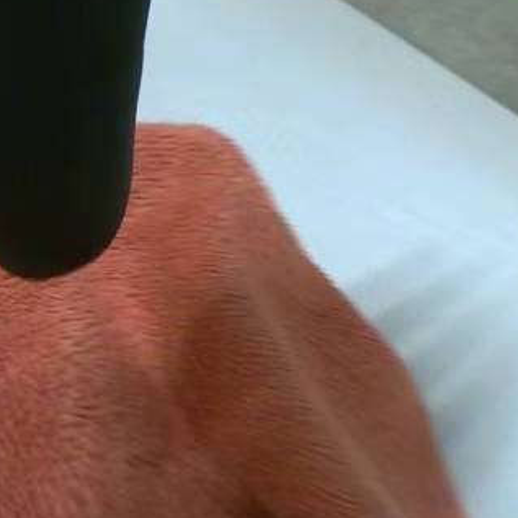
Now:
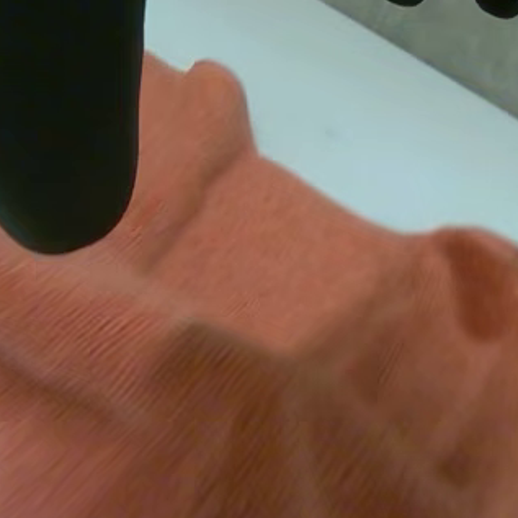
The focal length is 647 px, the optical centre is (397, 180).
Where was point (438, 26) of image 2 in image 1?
out of view
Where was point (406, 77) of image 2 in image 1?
out of view
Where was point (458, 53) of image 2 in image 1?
out of view
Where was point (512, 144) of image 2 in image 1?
out of view
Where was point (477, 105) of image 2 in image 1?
out of view
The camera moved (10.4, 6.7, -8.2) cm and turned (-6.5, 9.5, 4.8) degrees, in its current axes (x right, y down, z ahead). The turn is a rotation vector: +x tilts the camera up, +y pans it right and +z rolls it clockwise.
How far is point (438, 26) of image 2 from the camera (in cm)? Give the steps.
In image 1: out of view, so can't triangulate
Depth by eye ≈ 68.3 cm
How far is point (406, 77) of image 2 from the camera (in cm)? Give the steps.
In image 1: out of view, so can't triangulate
Depth by eye ≈ 63.4 cm
